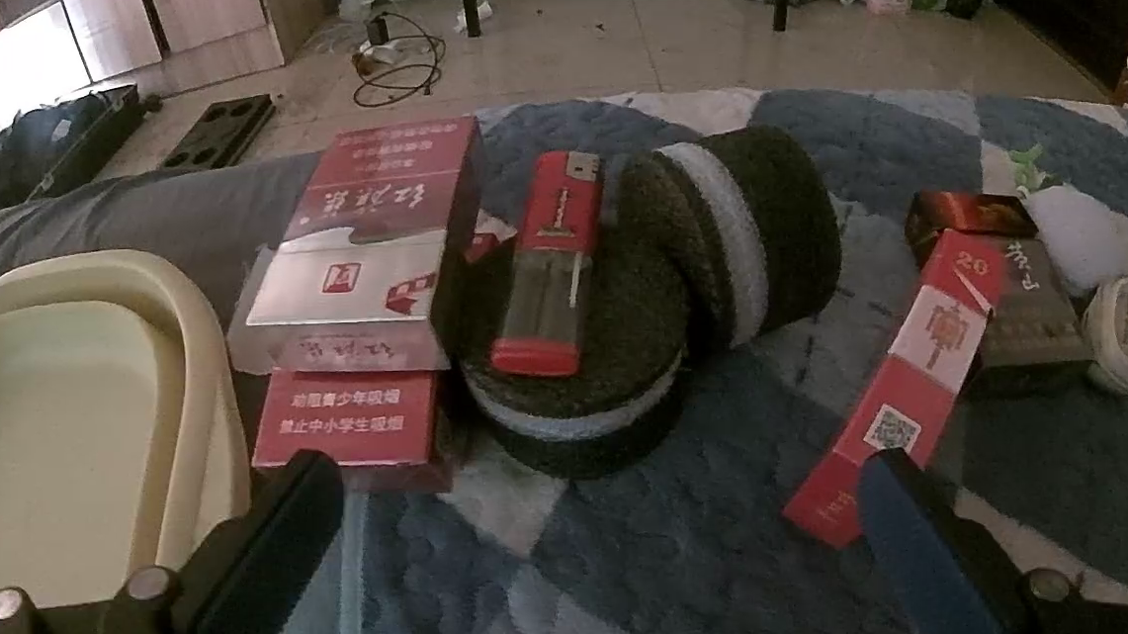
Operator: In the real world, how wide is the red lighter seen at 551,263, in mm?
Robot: 22
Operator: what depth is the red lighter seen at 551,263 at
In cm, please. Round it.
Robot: 17
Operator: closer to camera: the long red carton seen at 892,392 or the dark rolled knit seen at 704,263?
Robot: long red carton
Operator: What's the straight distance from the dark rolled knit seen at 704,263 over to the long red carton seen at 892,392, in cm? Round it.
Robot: 6
